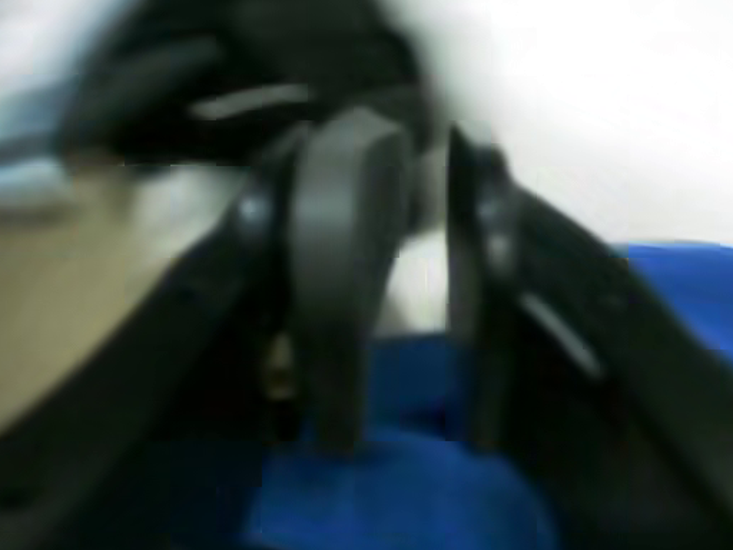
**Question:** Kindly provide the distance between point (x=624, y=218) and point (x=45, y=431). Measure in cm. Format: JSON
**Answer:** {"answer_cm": 18.6}

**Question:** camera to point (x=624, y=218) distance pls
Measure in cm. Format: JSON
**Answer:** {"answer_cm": 22.1}

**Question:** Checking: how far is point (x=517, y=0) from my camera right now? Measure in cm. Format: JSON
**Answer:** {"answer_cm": 23.9}

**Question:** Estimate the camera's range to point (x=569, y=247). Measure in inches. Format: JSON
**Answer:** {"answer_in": 3.5}

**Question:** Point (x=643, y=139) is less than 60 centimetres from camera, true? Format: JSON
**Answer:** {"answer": true}

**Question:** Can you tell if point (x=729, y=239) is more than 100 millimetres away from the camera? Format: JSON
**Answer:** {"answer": true}

